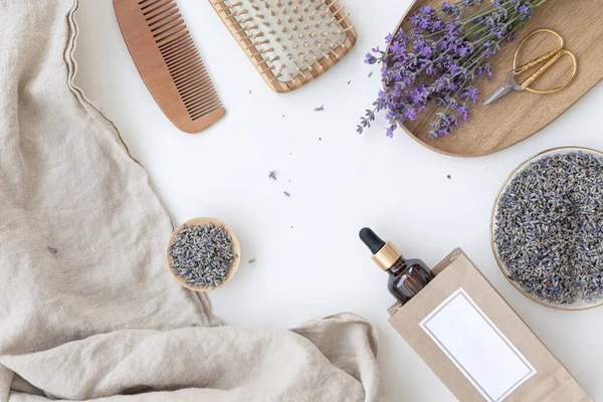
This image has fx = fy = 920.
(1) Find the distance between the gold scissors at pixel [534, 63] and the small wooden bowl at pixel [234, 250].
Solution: around 29.0 cm
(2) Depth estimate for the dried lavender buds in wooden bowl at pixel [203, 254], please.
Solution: around 76.6 cm
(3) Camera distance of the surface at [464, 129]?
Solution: around 75.8 cm
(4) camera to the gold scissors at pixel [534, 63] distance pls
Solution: around 74.3 cm
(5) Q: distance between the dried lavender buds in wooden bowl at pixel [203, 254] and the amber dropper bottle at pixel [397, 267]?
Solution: around 16.1 cm
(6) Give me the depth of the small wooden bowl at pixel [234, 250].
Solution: around 77.7 cm
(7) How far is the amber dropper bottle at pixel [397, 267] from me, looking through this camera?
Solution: around 73.7 cm
